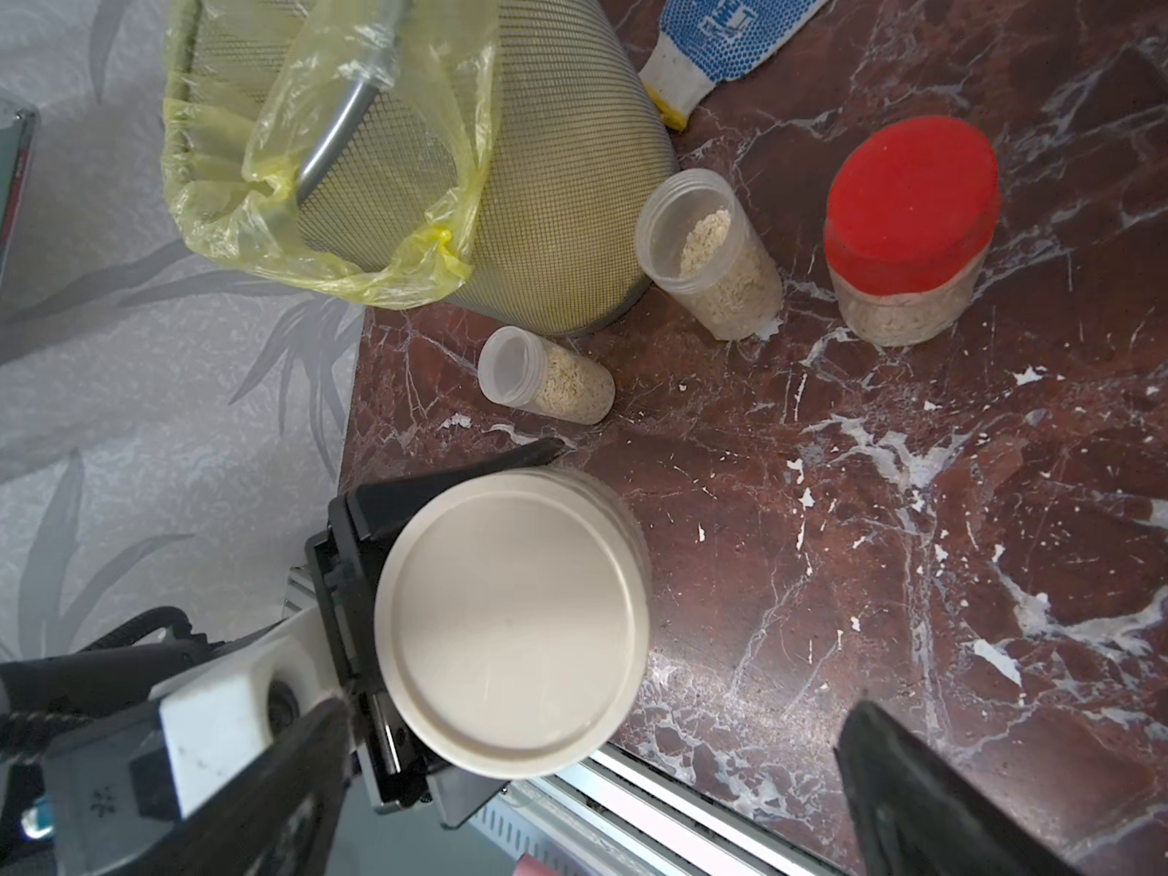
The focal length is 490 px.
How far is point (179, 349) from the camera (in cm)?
58.6
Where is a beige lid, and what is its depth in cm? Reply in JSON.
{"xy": [513, 630], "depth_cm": 14.1}
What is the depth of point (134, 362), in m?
0.554
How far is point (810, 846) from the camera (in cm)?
33.4
